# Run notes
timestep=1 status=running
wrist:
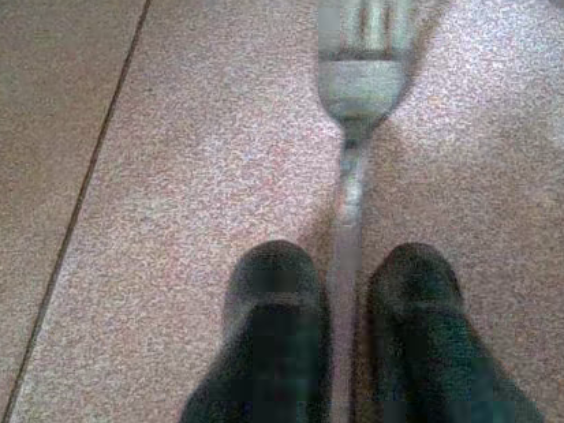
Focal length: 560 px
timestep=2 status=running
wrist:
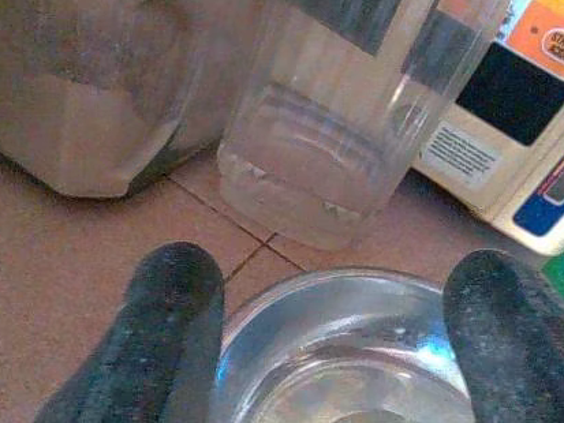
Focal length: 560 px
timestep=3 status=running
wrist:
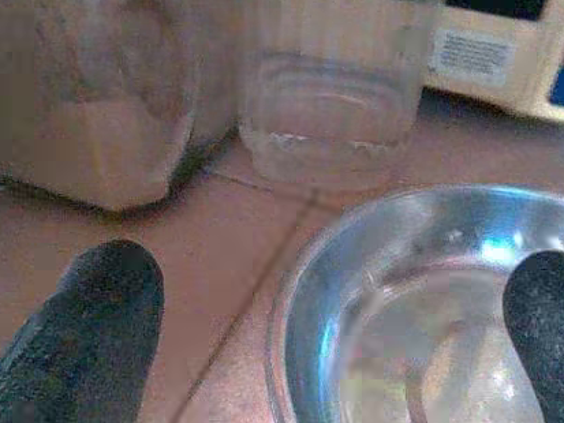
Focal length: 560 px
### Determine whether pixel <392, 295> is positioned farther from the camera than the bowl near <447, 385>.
Yes

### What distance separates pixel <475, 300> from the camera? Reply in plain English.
Looks like 201 mm.

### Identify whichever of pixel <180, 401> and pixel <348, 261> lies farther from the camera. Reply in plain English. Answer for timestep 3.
Pixel <348, 261> is the more distant one.

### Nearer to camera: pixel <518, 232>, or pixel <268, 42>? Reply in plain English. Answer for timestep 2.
Closer: pixel <268, 42>

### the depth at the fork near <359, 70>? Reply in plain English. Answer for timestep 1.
Somewhere near 136 mm.

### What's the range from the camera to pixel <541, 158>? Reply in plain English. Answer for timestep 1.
Somewhere near 114 mm.

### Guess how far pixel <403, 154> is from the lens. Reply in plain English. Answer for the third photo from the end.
Somewhere near 120 mm.

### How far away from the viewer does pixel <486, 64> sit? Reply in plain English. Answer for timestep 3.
Its depth is about 260 mm.

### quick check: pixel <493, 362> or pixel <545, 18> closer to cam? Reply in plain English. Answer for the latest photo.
I'd say pixel <493, 362>.

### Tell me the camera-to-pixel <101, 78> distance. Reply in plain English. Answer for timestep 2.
It's roughly 172 mm from the lens.

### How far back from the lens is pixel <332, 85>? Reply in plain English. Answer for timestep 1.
Approximately 135 mm.

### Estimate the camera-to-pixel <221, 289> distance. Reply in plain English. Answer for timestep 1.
Roughly 109 mm from the viewpoint.

